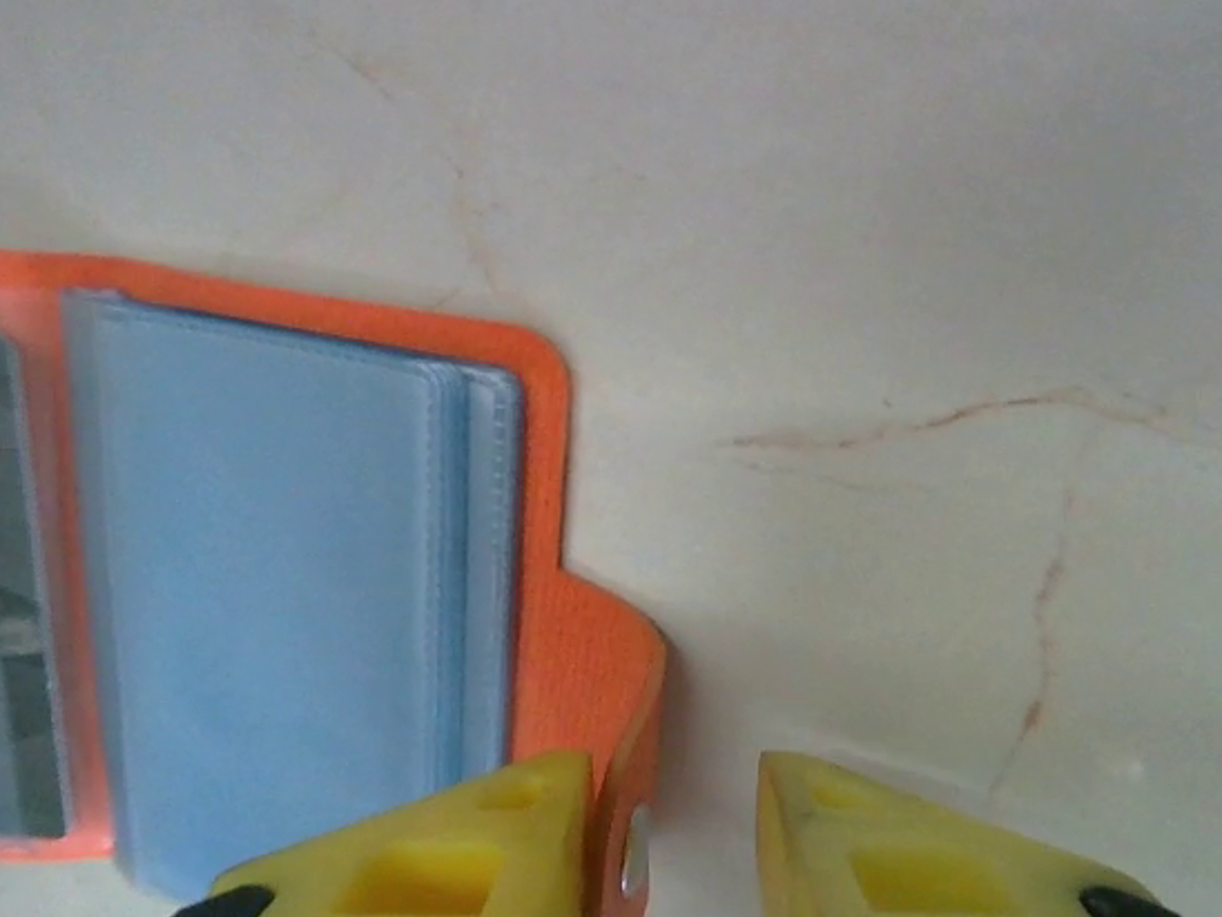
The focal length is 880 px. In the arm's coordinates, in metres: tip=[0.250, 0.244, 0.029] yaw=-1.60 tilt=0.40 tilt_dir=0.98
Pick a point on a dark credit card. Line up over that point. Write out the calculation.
Dark credit card: at (5, 726)
Spot straight below the gripper: (720, 717)
Gap right in the image ≈ -0.116 m
Gap up in the image ≈ -0.017 m
Image right, in the arm's axes = (cos(yaw), sin(yaw)) = (cos(-1.60), sin(-1.60)) = (-0.029, -1.000)
Image up, in the arm's axes = (-sin(yaw), cos(yaw)) = (1.000, -0.029)
Move = gap right × image right + gap up × image up = -0.116 × (-0.029, -1.000) + (-0.017) × (1.000, -0.029) = (-0.014, 0.116) m
Target = tip + move = (0.250, 0.244) + (-0.014, 0.116) = (0.236, 0.360) m
Length of the move = √((-0.014)² + 0.116²) = 0.117 m
Lined up before the move (within 0.02 m)? 0.117 ≥ 0.02, so no
